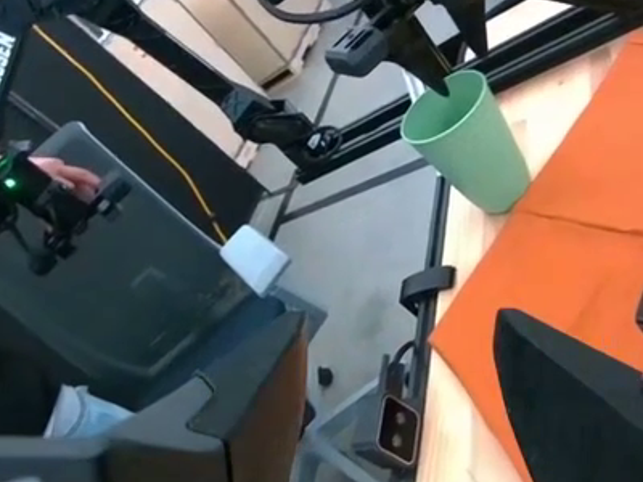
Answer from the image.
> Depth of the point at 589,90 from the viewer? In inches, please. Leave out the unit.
20.3
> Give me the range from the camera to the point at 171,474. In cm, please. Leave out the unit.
4.5
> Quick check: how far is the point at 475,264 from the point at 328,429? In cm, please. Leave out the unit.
110.9
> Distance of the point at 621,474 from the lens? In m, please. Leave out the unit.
0.062
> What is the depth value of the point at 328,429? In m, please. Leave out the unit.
1.460
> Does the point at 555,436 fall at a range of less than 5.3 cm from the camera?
Nope
